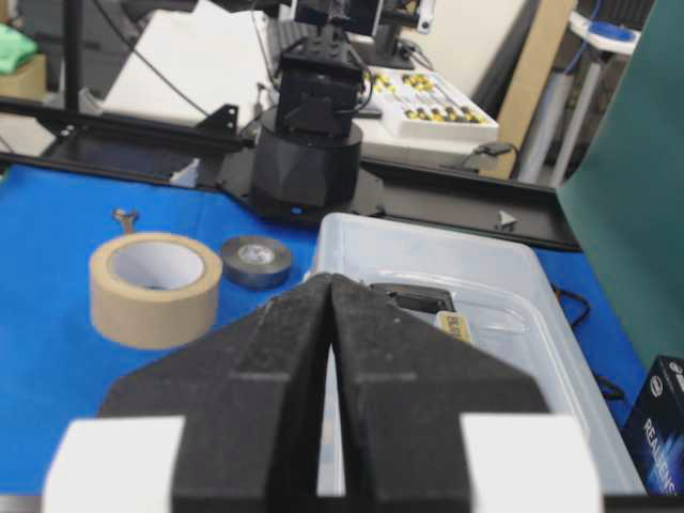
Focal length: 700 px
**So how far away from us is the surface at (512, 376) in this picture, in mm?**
~89 millimetres

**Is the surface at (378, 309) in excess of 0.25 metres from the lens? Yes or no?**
no

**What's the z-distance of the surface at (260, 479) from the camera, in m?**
~0.076 metres

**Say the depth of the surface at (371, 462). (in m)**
~0.076 metres

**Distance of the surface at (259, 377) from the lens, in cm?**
~8.9 centimetres

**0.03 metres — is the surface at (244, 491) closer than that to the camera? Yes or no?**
no

